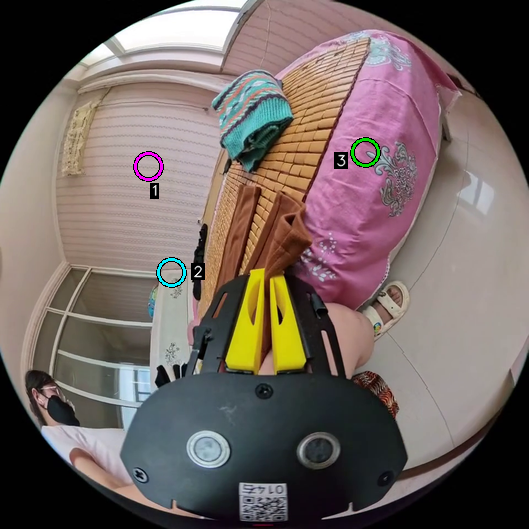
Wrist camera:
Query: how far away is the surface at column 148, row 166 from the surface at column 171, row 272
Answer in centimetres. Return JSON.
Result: {"answer_cm": 137}
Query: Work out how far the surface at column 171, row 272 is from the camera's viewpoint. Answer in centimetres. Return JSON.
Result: {"answer_cm": 192}
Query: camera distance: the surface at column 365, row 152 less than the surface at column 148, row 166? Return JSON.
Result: {"answer": true}
